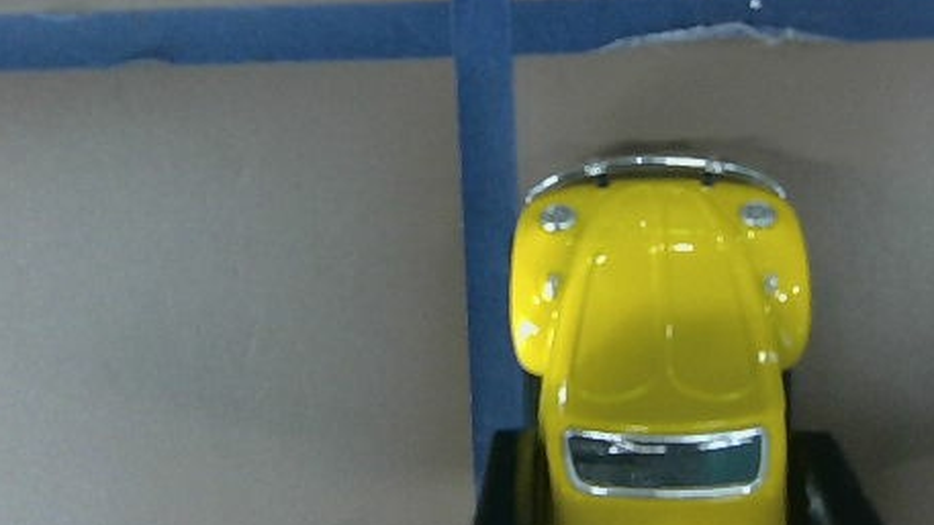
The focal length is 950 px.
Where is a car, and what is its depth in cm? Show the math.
Position in the image: (661, 266)
Opposite edges: (538, 395), (785, 395)
Span in the image = 785 − 538 = 247 px
True span ≈ 3.6 cm
Depth = focal length × true span / span in the image = 950 × 3.6 / 247 = 13.8 cm
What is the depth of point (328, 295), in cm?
17.1
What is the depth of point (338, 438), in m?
0.174
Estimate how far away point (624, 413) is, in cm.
13.6
